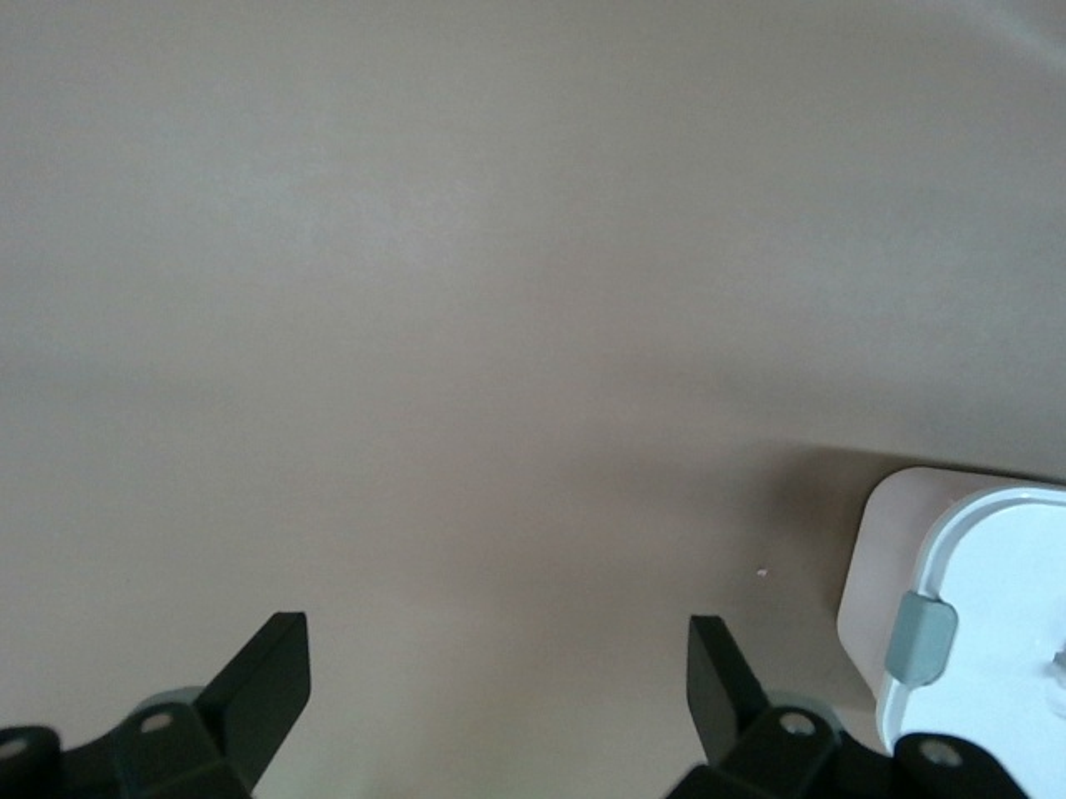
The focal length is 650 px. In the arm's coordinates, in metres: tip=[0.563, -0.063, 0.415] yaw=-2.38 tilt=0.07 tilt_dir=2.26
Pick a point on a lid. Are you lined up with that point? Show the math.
Lid: at (975, 666)
Going straight down, the gripper lands at: (529, 404)
Error right in the image ~ 0.317 m
Error up in the image ~ -0.170 m
Image right, in the arm's axes = (cos(yaw), sin(yaw)) = (cos(-2.38), sin(-2.38)) = (-0.724, -0.690)
Image up, in the arm's axes = (-sin(yaw), cos(yaw)) = (0.690, -0.724)
Move = error right * image right + error up * image up = 0.317 * (-0.724, -0.690) + (-0.170) * (0.690, -0.724) = (-0.347, -0.096) m
Target = tip + move = (0.563, -0.063) + (-0.347, -0.096) = (0.216, -0.159) m
Distance to move = sqrt((-0.347)**2 + (-0.096)**2) = 0.360 m
Lined up (within 0.02 m)? 0.360 >= 0.02, so no
